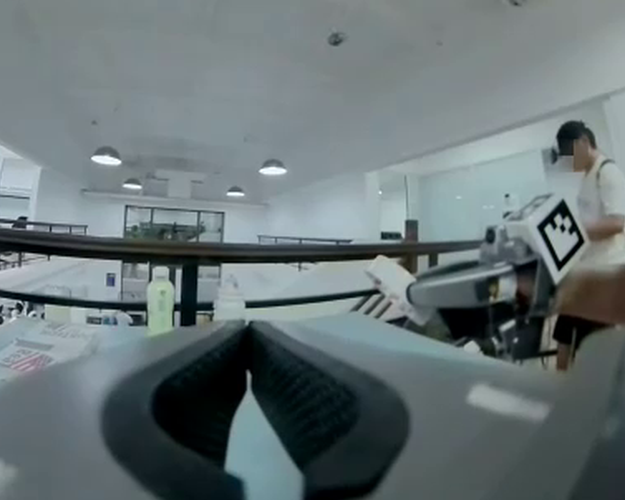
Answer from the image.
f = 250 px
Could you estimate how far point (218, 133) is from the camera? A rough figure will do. 5.33 meters.
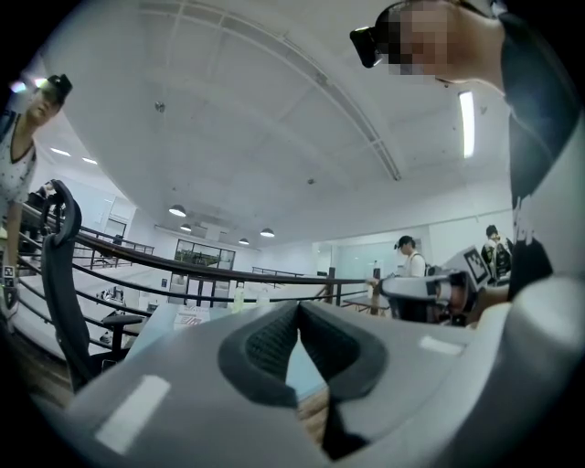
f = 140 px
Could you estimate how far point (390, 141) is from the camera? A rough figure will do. 2.17 meters.
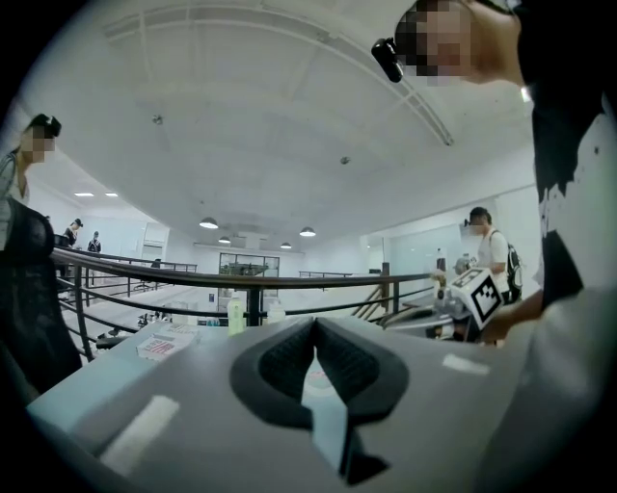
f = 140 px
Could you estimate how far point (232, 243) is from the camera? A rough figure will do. 7.04 meters.
